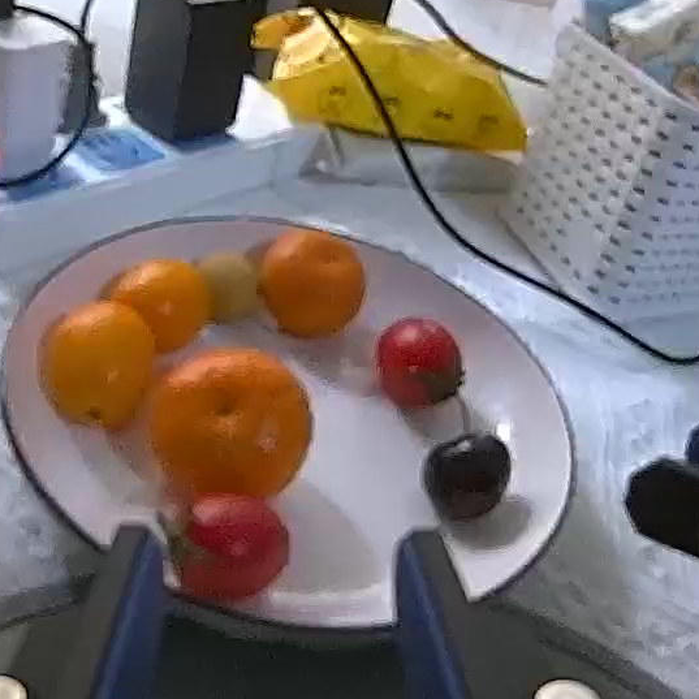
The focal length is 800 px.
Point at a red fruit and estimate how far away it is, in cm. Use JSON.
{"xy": [418, 356], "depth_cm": 26.1}
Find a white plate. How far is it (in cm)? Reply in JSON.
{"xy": [353, 503], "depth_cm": 23.9}
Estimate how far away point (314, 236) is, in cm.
28.6
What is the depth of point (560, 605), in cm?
23.0
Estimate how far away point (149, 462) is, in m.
0.23
